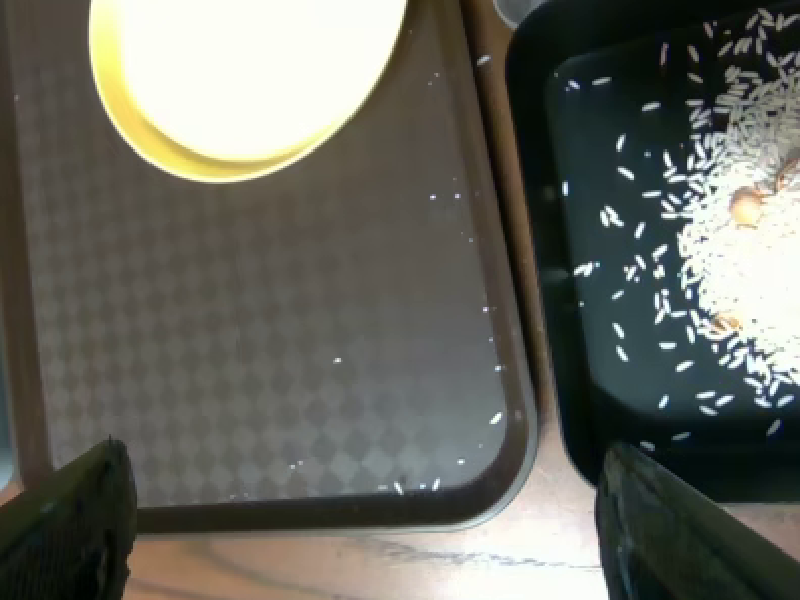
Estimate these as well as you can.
Tell me the gap between the fingertips and the brown tray at pixel (x=263, y=384). In metres, please. Format: JSON

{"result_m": 0.239}

